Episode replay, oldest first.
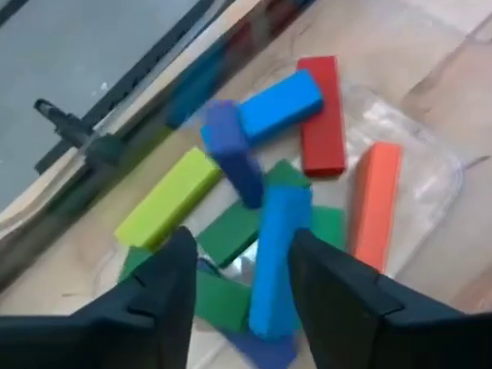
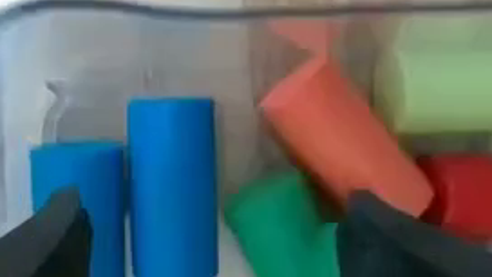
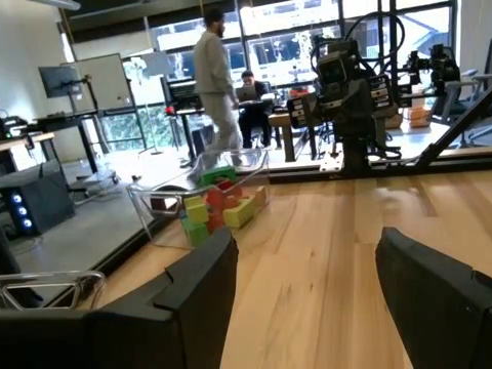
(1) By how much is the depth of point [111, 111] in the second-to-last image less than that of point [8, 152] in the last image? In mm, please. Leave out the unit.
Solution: 3179
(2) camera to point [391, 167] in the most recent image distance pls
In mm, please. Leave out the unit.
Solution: 709
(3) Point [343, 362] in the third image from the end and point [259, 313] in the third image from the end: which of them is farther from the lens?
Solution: point [259, 313] in the third image from the end
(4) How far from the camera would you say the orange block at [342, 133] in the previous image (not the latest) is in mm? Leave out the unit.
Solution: 201
